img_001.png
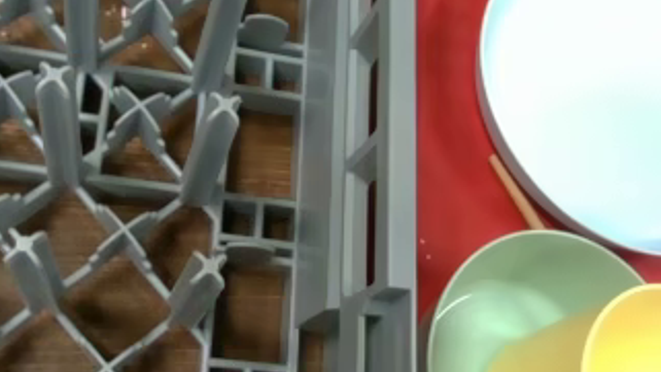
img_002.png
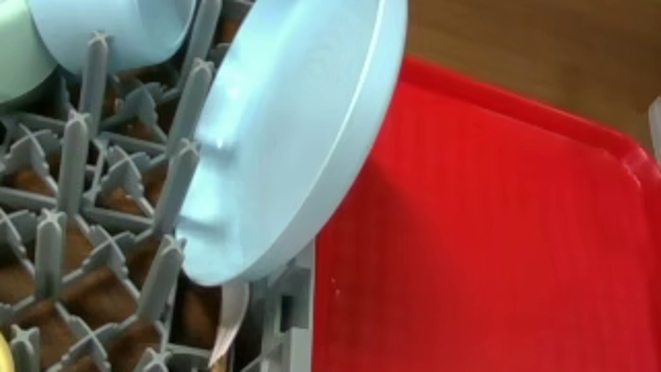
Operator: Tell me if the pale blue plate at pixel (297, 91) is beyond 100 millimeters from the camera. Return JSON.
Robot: {"value": true}
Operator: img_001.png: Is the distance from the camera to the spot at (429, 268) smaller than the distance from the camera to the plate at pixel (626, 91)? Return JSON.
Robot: {"value": true}
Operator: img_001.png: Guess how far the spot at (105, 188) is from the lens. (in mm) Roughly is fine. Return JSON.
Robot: {"value_mm": 270}
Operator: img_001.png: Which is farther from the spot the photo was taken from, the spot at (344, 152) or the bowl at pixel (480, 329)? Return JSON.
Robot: {"value": "bowl at pixel (480, 329)"}
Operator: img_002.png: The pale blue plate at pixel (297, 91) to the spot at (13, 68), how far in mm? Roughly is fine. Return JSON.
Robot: {"value_mm": 144}
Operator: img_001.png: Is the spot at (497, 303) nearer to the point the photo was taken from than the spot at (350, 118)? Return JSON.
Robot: {"value": false}
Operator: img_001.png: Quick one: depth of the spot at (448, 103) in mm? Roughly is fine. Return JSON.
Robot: {"value_mm": 352}
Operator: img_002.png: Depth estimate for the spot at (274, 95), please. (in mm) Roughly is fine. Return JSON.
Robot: {"value_mm": 380}
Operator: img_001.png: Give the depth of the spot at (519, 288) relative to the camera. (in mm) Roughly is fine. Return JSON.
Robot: {"value_mm": 319}
